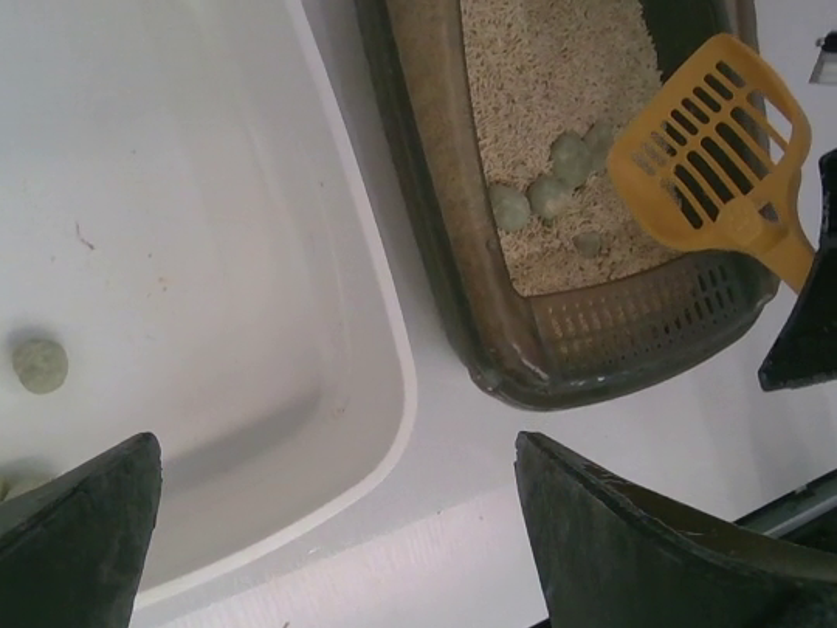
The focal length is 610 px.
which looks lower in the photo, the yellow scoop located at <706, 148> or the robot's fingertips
In the photo, the robot's fingertips appear lower than the yellow scoop located at <706, 148>.
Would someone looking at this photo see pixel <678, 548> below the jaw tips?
Yes.
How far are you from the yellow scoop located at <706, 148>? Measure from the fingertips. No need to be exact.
I'd put it at 13 inches.
